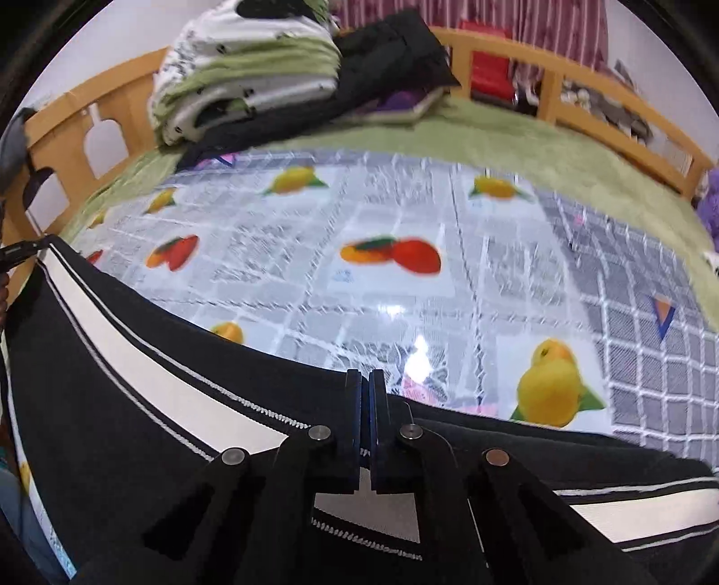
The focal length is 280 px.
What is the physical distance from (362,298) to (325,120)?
0.445 meters

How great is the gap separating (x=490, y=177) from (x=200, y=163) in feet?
1.716

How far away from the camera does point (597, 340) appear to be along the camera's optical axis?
16.4 centimetres

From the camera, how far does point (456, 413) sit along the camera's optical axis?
14.2 cm

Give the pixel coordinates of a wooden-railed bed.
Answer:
(584, 104)

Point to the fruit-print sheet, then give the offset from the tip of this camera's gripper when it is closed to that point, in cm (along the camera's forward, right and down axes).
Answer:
[405,270], offset (8.6, 3.1, -6.5)

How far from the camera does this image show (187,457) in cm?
12.2

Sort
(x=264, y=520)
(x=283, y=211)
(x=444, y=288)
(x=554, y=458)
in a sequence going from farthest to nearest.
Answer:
1. (x=283, y=211)
2. (x=444, y=288)
3. (x=554, y=458)
4. (x=264, y=520)

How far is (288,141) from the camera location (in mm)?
443

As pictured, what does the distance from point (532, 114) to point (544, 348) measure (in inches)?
64.47

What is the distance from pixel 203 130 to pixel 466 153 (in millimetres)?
560

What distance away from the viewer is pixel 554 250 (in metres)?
0.225

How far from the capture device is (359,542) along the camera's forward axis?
93mm

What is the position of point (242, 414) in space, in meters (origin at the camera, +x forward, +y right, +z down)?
(0.141, -0.071, 0.062)

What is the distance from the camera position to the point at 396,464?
0.070 m

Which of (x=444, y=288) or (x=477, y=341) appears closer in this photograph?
(x=477, y=341)

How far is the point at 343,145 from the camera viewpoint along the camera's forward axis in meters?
0.405

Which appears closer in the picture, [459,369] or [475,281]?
[459,369]

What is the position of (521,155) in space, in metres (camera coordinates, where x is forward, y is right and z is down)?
(0.392, 0.285, -0.275)
